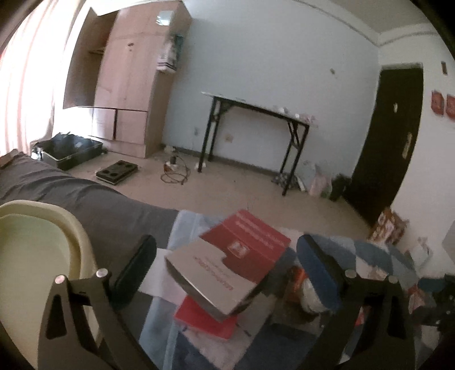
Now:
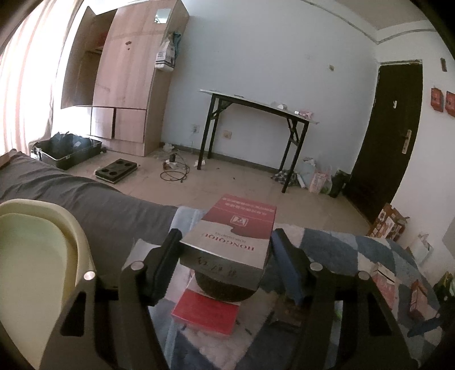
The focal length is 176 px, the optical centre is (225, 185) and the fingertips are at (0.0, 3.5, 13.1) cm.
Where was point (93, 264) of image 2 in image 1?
[96, 265]
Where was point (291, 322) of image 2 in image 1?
[289, 324]
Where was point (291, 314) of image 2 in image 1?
[289, 318]
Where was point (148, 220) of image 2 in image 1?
[150, 223]
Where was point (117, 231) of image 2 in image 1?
[119, 234]
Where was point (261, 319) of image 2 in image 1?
[260, 322]
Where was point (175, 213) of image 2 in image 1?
[177, 216]
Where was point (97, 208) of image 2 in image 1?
[99, 210]
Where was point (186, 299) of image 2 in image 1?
[189, 302]
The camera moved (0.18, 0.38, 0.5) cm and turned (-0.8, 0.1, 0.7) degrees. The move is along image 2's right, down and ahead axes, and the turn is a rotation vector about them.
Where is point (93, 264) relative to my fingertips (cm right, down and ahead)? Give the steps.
In image 1: (96, 265)
Lens distortion: too large to triangulate
Estimated depth ≈ 13.7 cm
Right of the camera ≈ -14.6 cm
Down from the camera ≈ 8.8 cm
From the fingertips = (right, down, depth) − fingertips = (-14.6, 8.8, 13.7) − (0.0, 3.5, 13.1) = (-14.6, 5.3, 0.6) cm
If I closed now, would that point be between the fingertips? no
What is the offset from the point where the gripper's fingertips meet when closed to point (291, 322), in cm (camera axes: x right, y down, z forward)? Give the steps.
In image 1: (289, 324)
Lens distortion: too large to triangulate
Estimated depth ≈ 14.3 cm
Right of the camera ≈ 7.5 cm
Down from the camera ≈ 15.5 cm
From the fingertips = (right, down, depth) − fingertips = (7.5, 15.5, 14.3) − (0.0, 3.5, 13.1) = (7.5, 12.0, 1.2) cm
If I closed now, would that point be between the fingertips? no
